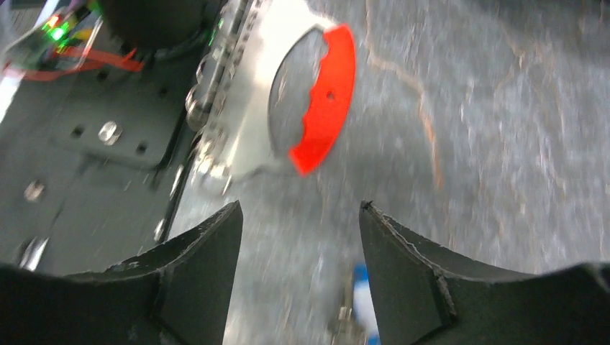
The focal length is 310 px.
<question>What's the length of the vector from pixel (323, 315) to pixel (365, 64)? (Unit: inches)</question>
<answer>My estimate is 6.9 inches.</answer>
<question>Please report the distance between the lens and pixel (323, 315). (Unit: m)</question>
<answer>The depth is 0.191 metres.</answer>
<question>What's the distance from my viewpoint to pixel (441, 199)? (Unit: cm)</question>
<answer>21.4 centimetres.</answer>
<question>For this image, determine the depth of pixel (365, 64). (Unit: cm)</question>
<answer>23.0 centimetres, roughly.</answer>
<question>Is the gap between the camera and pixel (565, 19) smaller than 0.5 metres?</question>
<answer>yes</answer>
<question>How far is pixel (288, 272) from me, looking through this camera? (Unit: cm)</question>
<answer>It's about 19.4 centimetres away.</answer>
